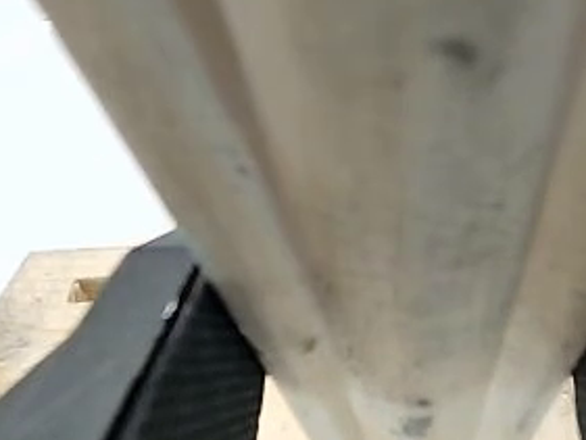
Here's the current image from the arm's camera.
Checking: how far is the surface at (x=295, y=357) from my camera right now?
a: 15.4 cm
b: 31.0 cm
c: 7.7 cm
c
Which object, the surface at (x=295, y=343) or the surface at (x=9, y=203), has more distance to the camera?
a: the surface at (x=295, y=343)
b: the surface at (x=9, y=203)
b
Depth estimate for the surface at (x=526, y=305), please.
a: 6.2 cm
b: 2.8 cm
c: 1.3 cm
a
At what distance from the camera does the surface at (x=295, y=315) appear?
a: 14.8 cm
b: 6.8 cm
b
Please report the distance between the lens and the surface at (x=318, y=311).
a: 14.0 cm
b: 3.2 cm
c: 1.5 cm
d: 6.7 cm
d
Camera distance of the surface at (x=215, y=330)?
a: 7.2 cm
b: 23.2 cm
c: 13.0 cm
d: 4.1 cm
a
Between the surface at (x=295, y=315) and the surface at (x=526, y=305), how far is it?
2.4 cm.
